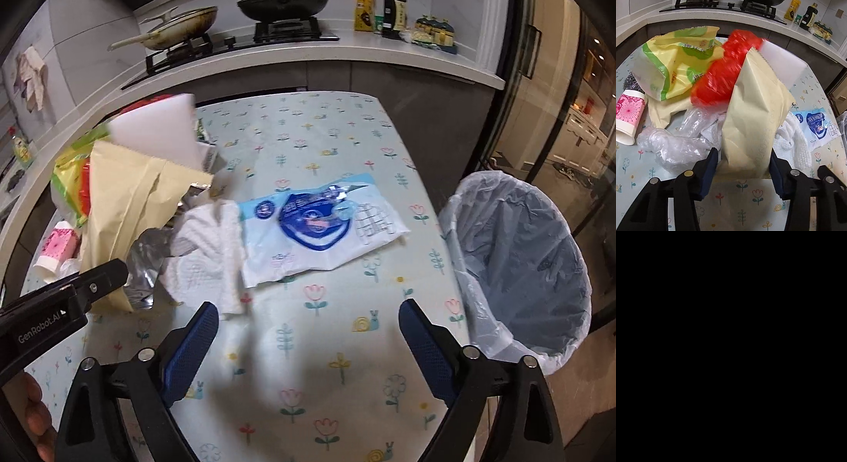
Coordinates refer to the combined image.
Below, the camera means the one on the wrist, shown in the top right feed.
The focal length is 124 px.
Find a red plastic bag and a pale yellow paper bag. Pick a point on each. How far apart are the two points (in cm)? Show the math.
Red plastic bag: pixel (720, 77), depth ≈ 12.4 cm
Pale yellow paper bag: pixel (754, 111), depth ≈ 10.5 cm
Offset across the image ≈ 5.0 cm
Depth offset = 12.4 - 10.5 = 1.9 cm
Straight-line distance = √(offset across the image² + depth offset²) = √(5.0² + 1.9²) = 5.3 cm
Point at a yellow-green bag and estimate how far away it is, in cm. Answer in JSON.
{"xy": [676, 61], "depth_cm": 13.3}
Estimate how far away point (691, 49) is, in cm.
13.7
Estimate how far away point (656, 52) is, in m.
0.109
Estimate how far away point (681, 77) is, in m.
0.150
